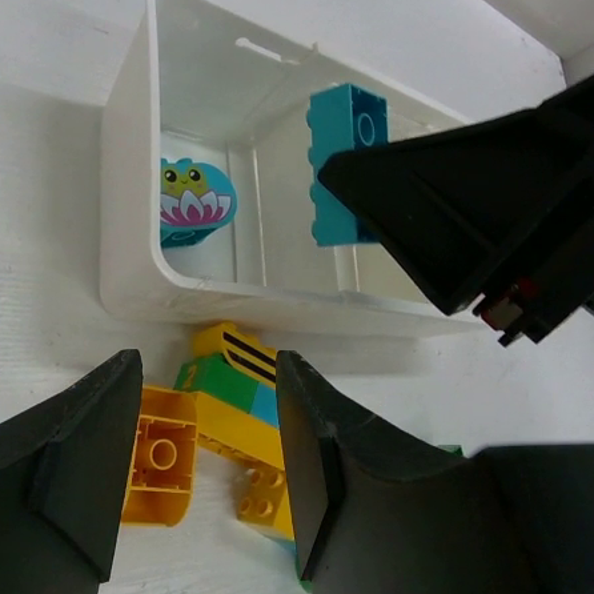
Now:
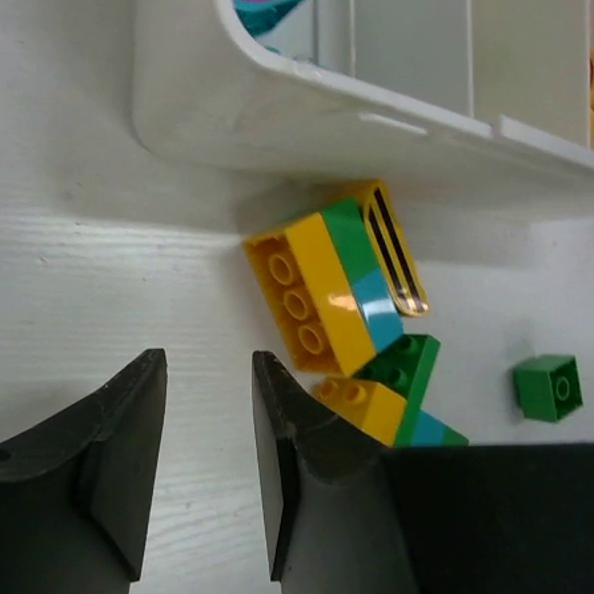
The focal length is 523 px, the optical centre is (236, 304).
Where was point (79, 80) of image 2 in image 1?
[60, 265]
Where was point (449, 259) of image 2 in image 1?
[350, 372]
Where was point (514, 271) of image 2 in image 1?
[407, 377]
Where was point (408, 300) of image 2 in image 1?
hidden
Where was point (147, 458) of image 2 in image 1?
on the gripper
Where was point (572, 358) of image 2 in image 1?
[456, 447]
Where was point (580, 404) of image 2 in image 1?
hidden
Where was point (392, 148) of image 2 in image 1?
[278, 309]
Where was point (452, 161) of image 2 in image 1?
[324, 313]
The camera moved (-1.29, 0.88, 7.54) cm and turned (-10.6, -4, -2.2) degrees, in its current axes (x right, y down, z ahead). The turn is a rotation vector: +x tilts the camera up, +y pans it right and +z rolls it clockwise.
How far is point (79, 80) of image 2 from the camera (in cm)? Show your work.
In image 1: (60, 265)
Lens distortion: small
Corrected for the turn = (60, 265) rotated by (10.6, 4, 2.2) degrees = (98, 161)
Disparity in y = 161 - 80 = 81 px
Pixels from centre = 161 - 304 = -143 px
Depth = (focal length × move down - pixels from centre × move ahead) / disparity = (523 × 0.88 - (-143) × 7.54) / 81 = (460.24 - (-1078.22)) / 81 = 1538.46 / 81 = 19.0 cm
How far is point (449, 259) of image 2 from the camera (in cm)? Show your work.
In image 1: (350, 372)
Lens distortion: small
Corrected for the turn = (350, 372) rotated by (10.6, 4, 2.2) degrees = (387, 280)
Disparity in x = 387 - 449 = -62 px
Pixels from centre = 387 - 236 = 151 px
Depth = (focal length × move right - pixels from centre × move ahead) / disparity = (523 × (-1.29) - 151 × 7.54) / (-62) = (-674.67 - 1138.54) / (-62) = -1813.21 / (-62) = 29.2 cm
